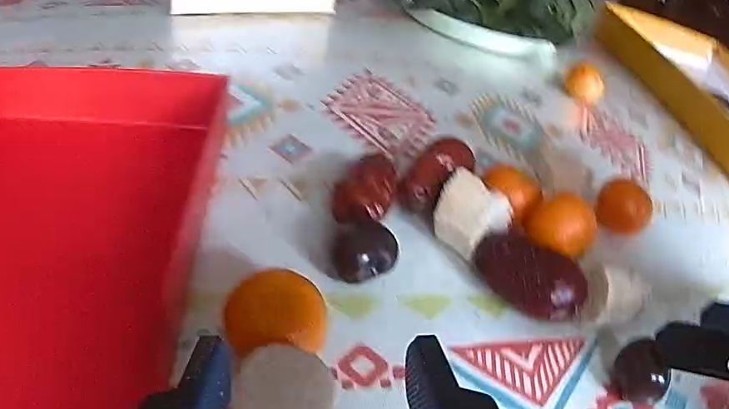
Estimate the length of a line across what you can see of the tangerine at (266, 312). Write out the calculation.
Physical size ~ 3.4 cm
Opposite edges: (223, 315), (325, 308)
Size in pixels = sqrt((325 - 223)**2 + (315 - 308)**2) = 102 px
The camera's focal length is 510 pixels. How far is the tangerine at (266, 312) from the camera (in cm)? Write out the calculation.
Distance = focal length * physical size / size in pixels = 510 * 3.4 / 102 = 17.0 cm
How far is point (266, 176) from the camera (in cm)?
25.6
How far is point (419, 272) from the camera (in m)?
0.22
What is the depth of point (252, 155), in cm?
26.7
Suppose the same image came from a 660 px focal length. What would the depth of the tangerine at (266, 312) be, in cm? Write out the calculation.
Distance = focal length * physical size / size in pixels = 660 * 3.4 / 102 = 22.0 cm
